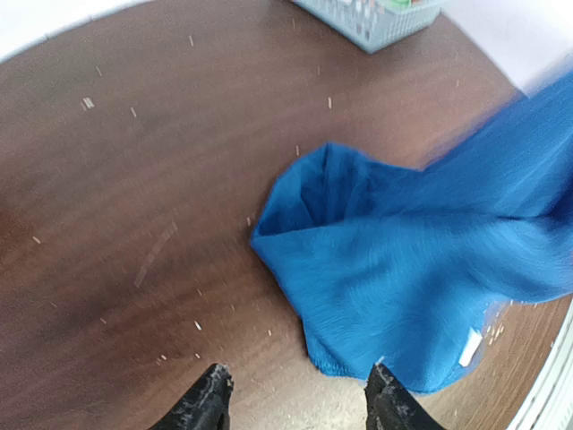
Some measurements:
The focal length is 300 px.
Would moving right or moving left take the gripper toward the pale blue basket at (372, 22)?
right
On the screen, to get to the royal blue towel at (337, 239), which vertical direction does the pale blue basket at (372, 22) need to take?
down
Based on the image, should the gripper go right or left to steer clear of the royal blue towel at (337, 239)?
left
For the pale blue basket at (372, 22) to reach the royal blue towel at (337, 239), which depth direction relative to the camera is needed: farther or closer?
closer
